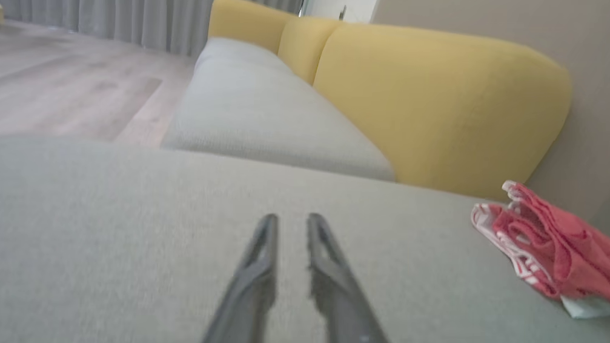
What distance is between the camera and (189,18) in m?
3.293

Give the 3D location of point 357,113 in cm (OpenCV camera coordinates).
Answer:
(18.9, -21.0, 110.1)

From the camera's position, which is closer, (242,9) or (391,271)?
(391,271)

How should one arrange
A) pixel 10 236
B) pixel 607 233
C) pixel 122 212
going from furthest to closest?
pixel 607 233, pixel 122 212, pixel 10 236

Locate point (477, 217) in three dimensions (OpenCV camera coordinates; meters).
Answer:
(0.257, 0.069, 0.446)

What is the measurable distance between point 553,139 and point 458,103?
277mm

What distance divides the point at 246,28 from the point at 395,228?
2.690m

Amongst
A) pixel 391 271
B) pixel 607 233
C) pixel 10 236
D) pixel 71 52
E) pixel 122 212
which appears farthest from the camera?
pixel 71 52

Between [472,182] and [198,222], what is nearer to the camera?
[198,222]

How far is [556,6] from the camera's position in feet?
2.658

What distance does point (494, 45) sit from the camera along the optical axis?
2.236 ft

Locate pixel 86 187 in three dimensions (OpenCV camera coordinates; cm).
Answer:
(-22.4, 1.6, 29.0)

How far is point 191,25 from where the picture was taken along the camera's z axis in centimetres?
332.5

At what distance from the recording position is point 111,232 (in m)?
0.243

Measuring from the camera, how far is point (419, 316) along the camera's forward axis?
25.3cm

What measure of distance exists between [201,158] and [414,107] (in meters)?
0.600

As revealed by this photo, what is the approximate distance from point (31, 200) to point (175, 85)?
213.8 centimetres

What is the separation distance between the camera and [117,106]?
1.512 m

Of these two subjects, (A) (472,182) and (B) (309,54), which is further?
(B) (309,54)

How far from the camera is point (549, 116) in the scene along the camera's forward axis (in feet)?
2.281

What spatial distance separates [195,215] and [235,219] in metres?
0.040

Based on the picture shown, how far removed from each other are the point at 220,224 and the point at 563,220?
0.398 metres

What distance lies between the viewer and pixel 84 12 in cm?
301.1
